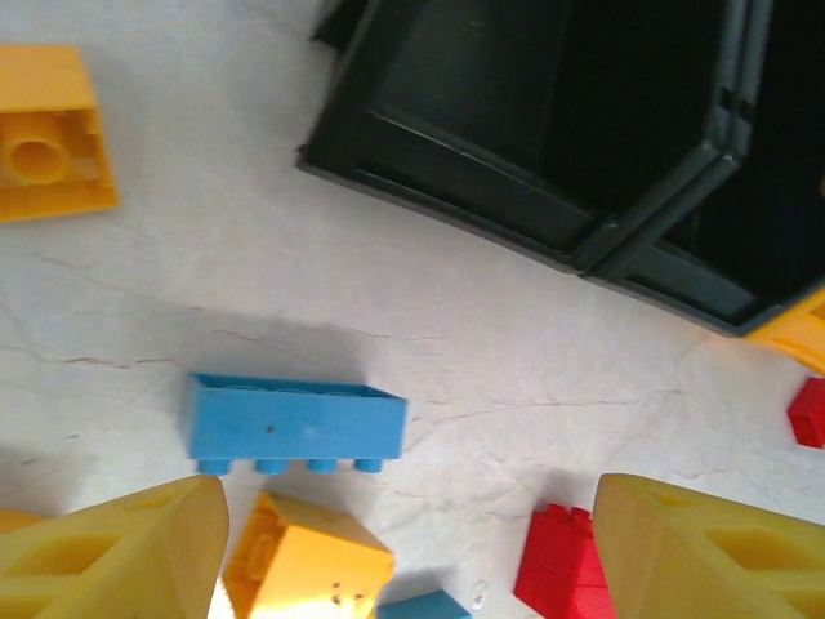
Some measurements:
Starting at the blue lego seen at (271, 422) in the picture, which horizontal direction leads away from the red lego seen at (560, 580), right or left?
left
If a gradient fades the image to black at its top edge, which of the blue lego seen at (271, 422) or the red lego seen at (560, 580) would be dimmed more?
the blue lego
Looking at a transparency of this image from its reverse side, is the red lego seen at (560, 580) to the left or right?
left
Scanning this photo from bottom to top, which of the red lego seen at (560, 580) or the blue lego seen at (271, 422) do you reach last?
the blue lego
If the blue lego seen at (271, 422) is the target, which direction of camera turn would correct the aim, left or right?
left
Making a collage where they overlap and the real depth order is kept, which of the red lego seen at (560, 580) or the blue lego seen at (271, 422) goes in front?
the blue lego
